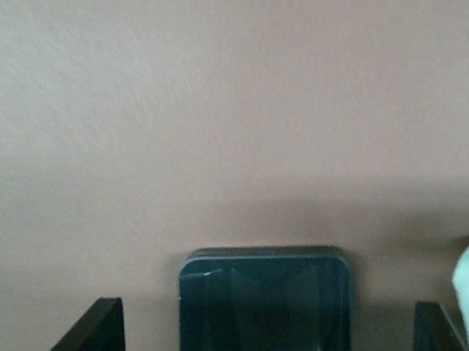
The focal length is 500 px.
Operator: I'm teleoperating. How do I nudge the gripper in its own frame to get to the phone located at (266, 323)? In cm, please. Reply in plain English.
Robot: The arm brings its fingertips to the phone located at (266, 323) by translating the gripper 0.5 cm to the left, 2.4 cm down and 3.9 cm forward.
